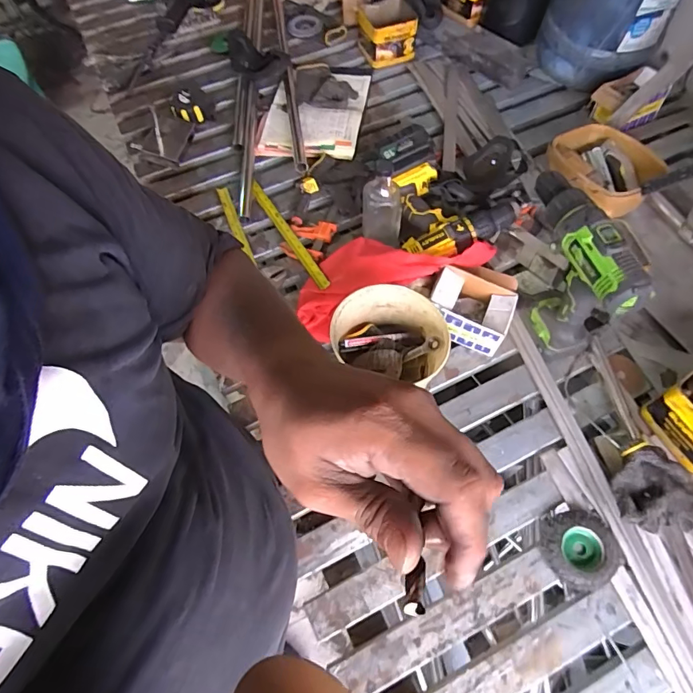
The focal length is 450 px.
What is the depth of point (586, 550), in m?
0.589
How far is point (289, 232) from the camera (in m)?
0.851
